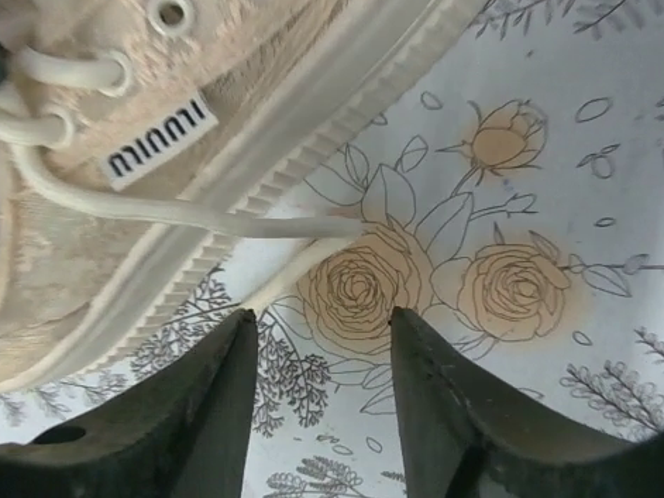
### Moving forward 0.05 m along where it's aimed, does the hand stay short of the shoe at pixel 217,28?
No.

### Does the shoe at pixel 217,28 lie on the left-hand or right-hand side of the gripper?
Left.

